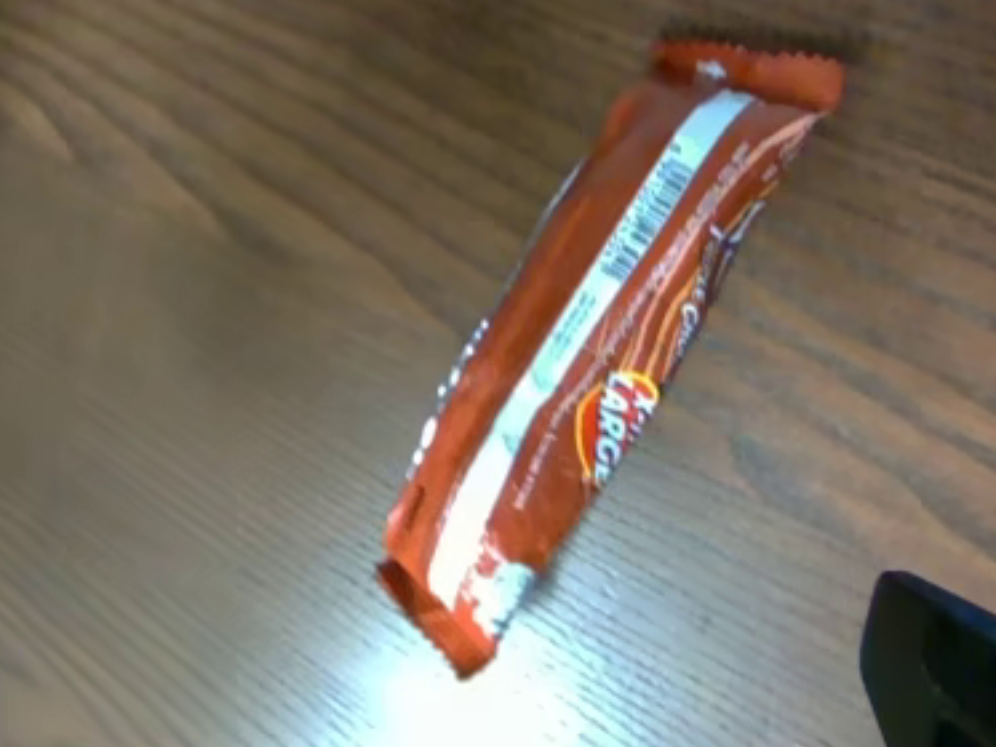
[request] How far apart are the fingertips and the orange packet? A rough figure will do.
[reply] about 5 inches
